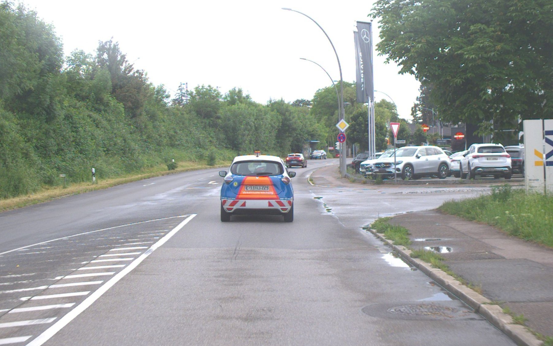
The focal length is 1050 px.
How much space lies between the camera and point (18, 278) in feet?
43.2

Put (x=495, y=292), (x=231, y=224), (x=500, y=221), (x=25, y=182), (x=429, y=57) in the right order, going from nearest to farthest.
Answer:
(x=495, y=292) → (x=500, y=221) → (x=231, y=224) → (x=429, y=57) → (x=25, y=182)

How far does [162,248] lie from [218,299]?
6.05 meters

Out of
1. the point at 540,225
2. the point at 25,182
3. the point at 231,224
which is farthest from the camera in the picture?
the point at 25,182

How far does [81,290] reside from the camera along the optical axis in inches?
463

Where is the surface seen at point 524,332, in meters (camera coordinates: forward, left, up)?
(8.81, -2.07, -1.33)

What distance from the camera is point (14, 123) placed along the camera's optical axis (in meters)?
44.2

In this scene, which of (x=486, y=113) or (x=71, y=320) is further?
(x=486, y=113)

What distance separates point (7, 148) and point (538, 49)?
26545 mm

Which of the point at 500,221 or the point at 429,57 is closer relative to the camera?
the point at 500,221

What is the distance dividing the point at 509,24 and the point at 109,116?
49967 mm

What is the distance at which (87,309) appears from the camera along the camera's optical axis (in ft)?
34.3

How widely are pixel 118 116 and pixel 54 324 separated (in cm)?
6652

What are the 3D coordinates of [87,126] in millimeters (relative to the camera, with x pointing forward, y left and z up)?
(63702, 11479, 2817)

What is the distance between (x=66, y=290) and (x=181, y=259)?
3647 millimetres

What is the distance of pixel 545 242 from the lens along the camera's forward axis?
16.7 metres

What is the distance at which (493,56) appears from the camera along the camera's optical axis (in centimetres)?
2571

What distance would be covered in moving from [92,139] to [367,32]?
60.0 feet

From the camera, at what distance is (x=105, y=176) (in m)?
56.1

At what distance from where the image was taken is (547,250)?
15432 mm

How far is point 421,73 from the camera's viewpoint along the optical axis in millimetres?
30325

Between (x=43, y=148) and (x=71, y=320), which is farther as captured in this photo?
(x=43, y=148)

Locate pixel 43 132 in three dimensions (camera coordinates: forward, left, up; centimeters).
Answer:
(5438, 1206, 208)
